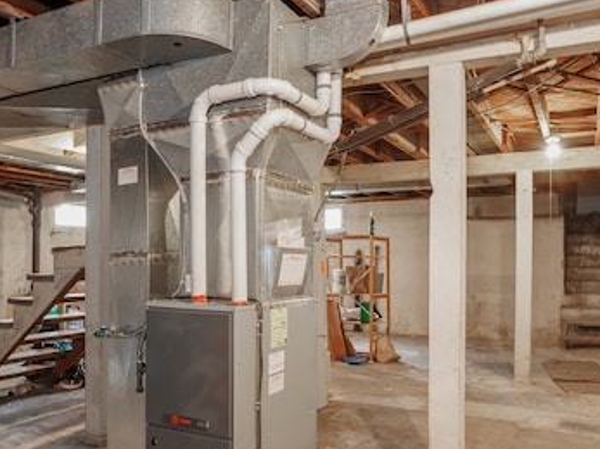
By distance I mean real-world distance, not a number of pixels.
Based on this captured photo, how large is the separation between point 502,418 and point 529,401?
712mm

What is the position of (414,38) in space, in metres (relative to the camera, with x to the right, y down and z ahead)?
(0.51, -0.82, 2.55)

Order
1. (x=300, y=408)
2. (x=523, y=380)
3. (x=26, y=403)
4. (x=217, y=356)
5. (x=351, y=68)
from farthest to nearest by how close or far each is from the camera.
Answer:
(x=523, y=380) > (x=26, y=403) > (x=351, y=68) > (x=300, y=408) > (x=217, y=356)

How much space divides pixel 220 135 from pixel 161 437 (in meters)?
1.30

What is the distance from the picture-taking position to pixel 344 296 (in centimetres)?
721

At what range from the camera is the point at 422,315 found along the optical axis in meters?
9.18

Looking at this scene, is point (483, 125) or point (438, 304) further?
point (483, 125)

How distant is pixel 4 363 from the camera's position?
14.8ft

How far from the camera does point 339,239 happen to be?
6651 mm

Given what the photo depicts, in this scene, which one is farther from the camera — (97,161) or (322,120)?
(97,161)

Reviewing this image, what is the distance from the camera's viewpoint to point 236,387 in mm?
2101

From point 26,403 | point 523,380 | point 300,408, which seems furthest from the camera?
point 523,380

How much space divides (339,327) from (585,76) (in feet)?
13.1

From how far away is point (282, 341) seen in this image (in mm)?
2369

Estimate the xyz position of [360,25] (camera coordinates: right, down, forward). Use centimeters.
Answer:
(26, -85, 247)

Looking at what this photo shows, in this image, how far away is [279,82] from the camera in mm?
2266

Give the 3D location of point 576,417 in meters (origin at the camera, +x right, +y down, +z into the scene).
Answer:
(2.20, 1.53, 4.28)

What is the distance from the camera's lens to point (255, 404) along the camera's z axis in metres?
2.21

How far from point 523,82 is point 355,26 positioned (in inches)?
77.9

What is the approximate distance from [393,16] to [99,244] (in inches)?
92.7

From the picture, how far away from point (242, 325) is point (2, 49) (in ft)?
6.07

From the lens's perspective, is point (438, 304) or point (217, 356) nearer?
point (217, 356)

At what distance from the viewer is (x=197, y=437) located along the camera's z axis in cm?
215
